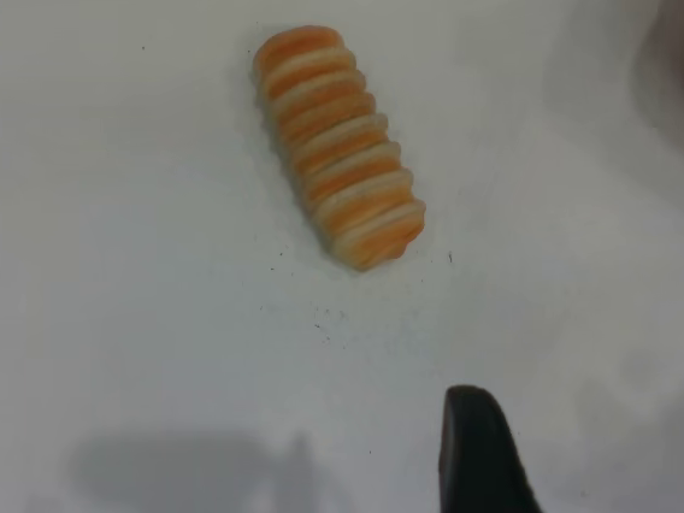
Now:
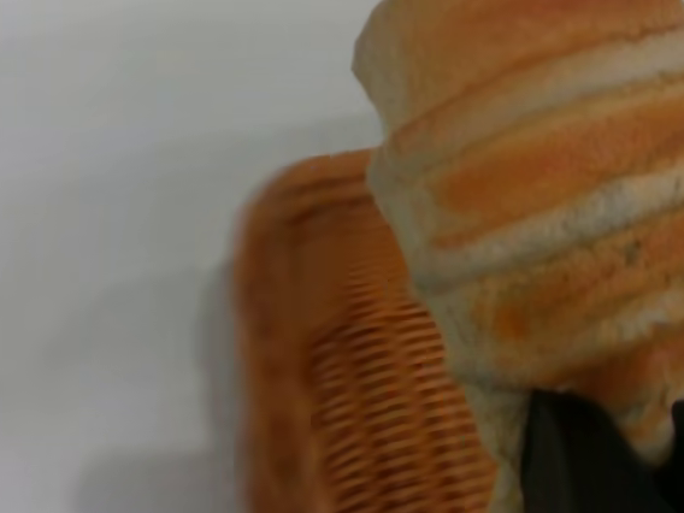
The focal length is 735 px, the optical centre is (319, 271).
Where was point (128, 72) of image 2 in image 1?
out of view
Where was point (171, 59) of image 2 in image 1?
out of view
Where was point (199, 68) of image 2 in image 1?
out of view
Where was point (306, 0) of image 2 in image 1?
out of view
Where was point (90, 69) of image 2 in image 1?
out of view
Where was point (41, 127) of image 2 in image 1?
out of view
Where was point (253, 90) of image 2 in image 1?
out of view
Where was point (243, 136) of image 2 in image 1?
out of view
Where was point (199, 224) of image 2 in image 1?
out of view
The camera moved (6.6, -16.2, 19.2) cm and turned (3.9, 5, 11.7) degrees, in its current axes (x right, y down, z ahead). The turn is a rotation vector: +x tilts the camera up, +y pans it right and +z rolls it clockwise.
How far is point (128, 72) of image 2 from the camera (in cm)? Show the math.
In image 1: out of view, so can't triangulate
Depth ≈ 33.9 cm
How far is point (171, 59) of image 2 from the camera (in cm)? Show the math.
In image 1: out of view, so can't triangulate
Depth ≈ 34.5 cm
